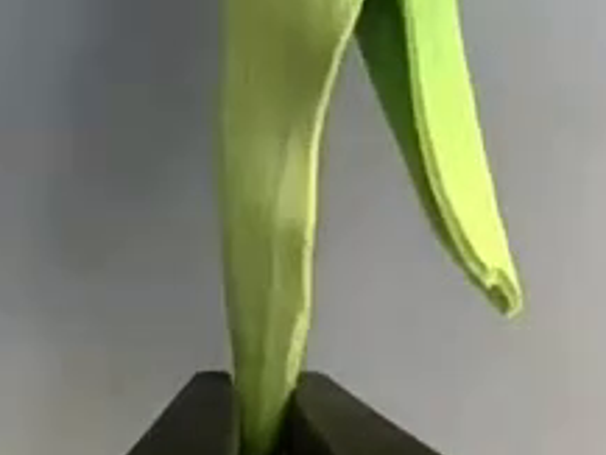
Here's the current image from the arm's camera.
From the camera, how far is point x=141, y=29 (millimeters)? 113 mm.
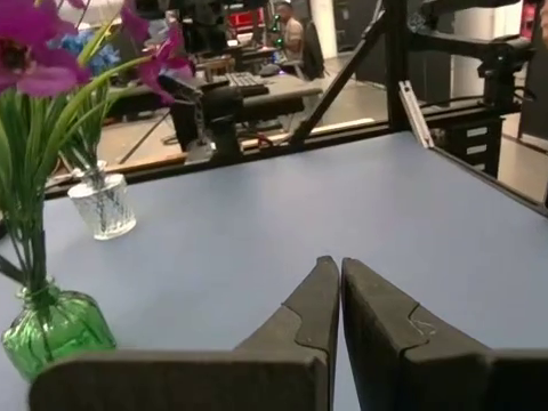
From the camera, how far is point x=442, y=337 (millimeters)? 59 mm.
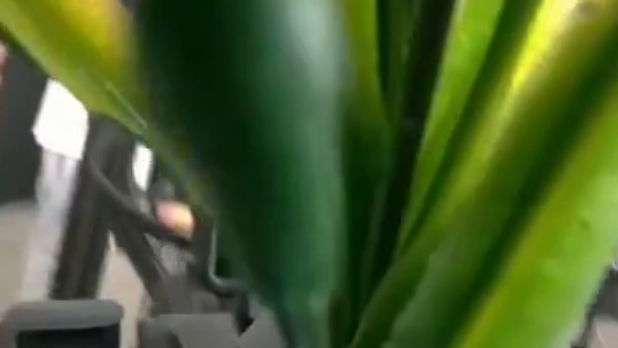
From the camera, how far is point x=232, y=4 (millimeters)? 57 mm.
